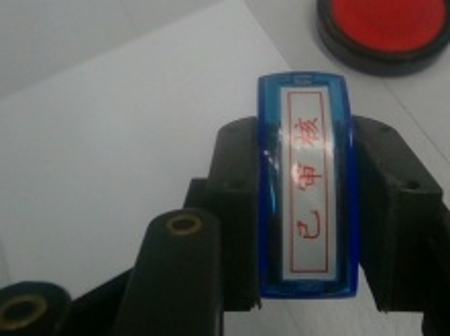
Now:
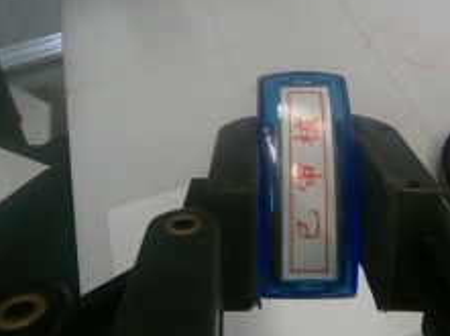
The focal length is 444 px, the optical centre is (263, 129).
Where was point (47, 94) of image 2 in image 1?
out of view
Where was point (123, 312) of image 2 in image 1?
on the gripper
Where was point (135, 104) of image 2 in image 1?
out of view
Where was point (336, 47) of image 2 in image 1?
out of view
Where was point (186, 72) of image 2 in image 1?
out of view
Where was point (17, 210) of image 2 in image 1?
out of view
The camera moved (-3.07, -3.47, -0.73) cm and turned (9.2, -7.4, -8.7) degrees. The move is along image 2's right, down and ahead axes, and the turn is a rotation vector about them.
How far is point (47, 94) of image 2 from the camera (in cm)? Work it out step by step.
Match in image 1: out of view, so can't triangulate
Depth: about 118.5 cm
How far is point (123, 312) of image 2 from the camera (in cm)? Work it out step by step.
Match in image 1: it moves with the camera, so can't triangulate
Depth: about 5.3 cm
